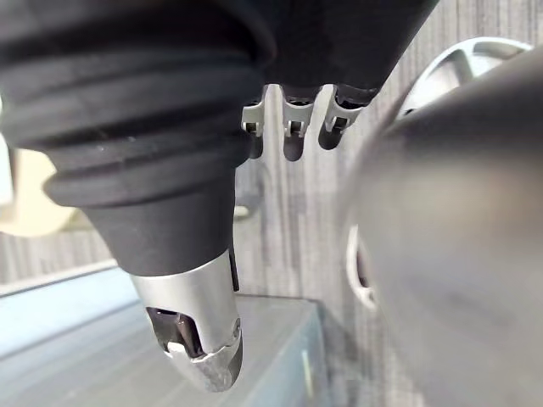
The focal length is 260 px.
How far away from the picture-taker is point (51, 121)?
44 millimetres

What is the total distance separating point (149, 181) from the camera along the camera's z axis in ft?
0.162

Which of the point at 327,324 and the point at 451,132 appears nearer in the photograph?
the point at 451,132

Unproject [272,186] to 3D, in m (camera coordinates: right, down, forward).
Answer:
(0.022, -0.071, 0.705)

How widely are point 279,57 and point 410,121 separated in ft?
0.286

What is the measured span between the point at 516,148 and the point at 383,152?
0.246ft

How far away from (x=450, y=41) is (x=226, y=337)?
67.1 centimetres

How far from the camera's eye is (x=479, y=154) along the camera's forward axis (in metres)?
0.084

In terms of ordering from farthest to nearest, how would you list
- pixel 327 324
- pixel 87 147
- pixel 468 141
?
pixel 327 324 → pixel 468 141 → pixel 87 147

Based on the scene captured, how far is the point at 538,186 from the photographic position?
0.067 meters

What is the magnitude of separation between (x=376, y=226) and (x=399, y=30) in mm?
113

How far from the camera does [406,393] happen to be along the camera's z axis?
2.022 feet

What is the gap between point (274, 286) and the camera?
2.399 feet

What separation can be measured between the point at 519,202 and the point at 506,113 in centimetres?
2.9

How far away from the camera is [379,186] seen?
0.576ft

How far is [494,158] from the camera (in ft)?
0.260

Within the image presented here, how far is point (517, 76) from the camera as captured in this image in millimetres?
81

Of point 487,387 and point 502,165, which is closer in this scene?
point 502,165

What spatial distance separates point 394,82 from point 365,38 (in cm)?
58.8

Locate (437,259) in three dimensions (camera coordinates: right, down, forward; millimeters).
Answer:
(63, 18, 93)

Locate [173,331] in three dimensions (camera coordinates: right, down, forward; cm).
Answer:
(-2.4, 3.2, 6.7)

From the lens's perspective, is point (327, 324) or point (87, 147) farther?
point (327, 324)

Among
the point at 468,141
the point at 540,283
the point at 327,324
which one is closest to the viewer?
the point at 540,283
